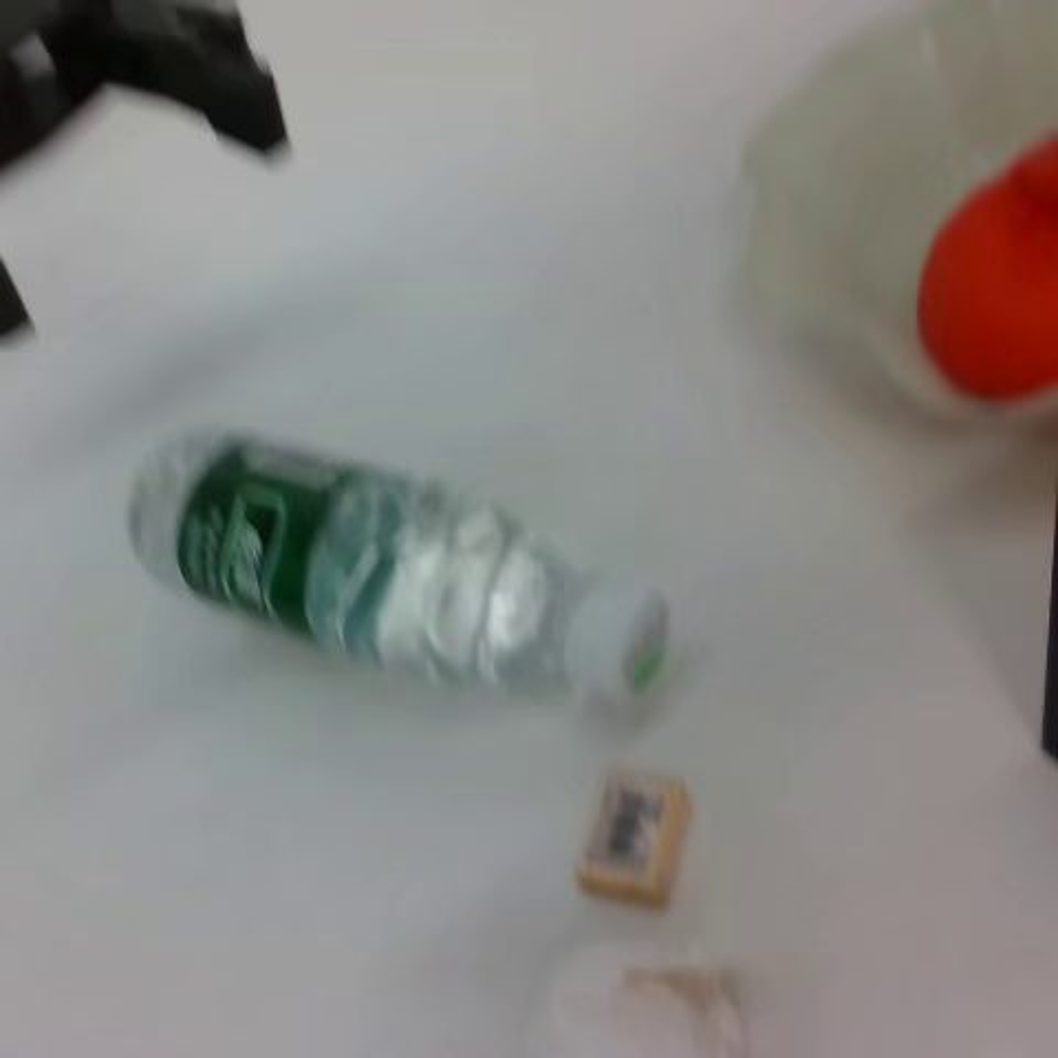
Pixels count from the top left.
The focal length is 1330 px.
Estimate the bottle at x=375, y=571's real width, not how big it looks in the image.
5.7 cm

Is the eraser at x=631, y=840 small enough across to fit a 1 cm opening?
no

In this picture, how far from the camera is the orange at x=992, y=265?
38.0 cm

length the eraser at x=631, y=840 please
3.4 cm

